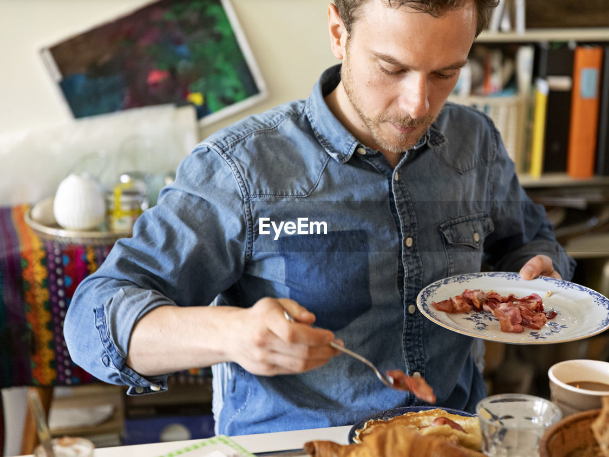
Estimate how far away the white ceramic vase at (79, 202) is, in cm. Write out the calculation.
Edges: (78, 174), (78, 230)
True size: about 15.5 cm
Size in pixels = 230 - 174 = 56 px
Focal length: about 670 px
Depth = focal length * true size / size in pixels = 670 * 15.5 / 56 = 185.4 cm
